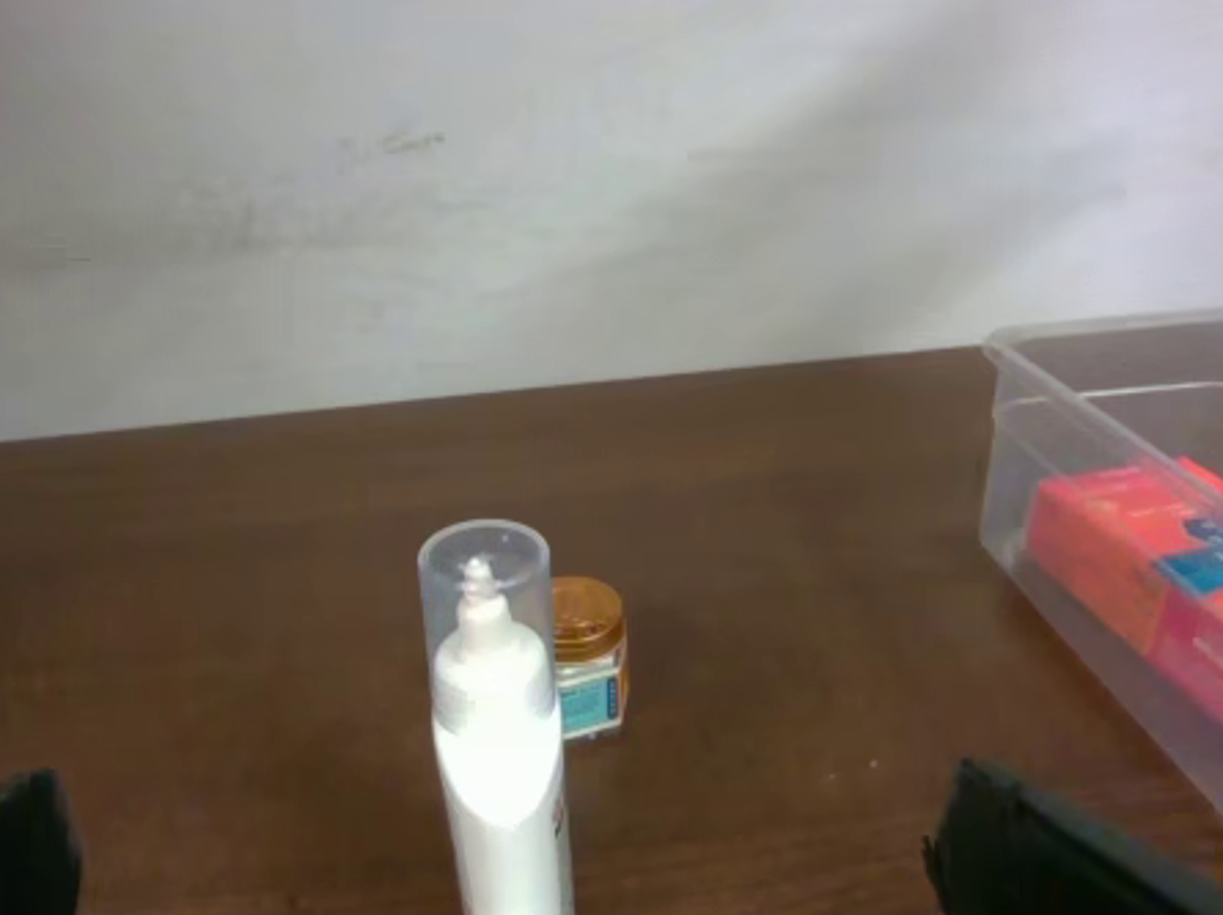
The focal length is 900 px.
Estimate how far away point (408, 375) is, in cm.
62.6
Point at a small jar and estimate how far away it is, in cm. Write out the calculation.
Pixel: (586, 603)
Edge pixels: (586, 579), (594, 735)
Apparent span = sqrt((594 - 586)**2 + (735 - 579)**2) = 156 px
Actual span ~ 5.9 cm
Depth = focal length * actual span / apparent span = 900 * 5.9 / 156 = 34.0 cm
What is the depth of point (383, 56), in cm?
52.7
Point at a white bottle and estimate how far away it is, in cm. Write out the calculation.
Pixel: (496, 702)
Edge pixels: (443, 778), (561, 770)
Apparent span = sqrt((561 - 443)**2 + (778 - 770)**2) = 118 px
Actual span ~ 2.7 cm
Depth = focal length * actual span / apparent span = 900 * 2.7 / 118 = 20.6 cm
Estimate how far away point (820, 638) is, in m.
0.37
